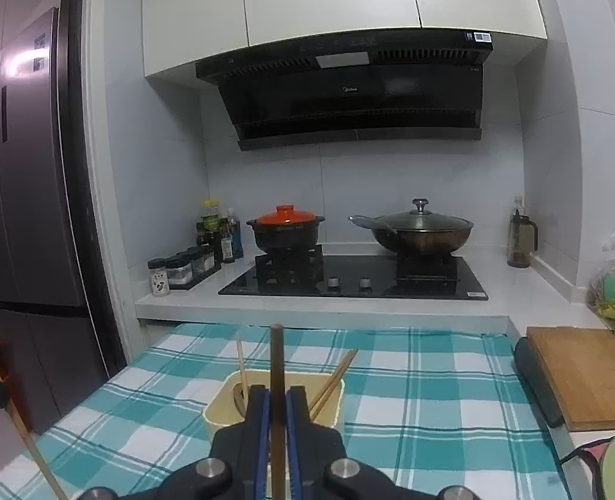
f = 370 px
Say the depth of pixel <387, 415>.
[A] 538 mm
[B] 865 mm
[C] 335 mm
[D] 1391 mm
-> [A] 538 mm
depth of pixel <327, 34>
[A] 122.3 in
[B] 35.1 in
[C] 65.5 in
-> [B] 35.1 in
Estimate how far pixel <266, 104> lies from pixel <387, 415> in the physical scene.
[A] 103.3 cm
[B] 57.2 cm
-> [A] 103.3 cm
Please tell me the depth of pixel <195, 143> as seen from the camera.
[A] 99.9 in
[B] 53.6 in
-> [B] 53.6 in
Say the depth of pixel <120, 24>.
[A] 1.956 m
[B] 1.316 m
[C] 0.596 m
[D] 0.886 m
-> [D] 0.886 m
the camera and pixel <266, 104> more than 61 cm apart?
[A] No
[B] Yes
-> [B] Yes
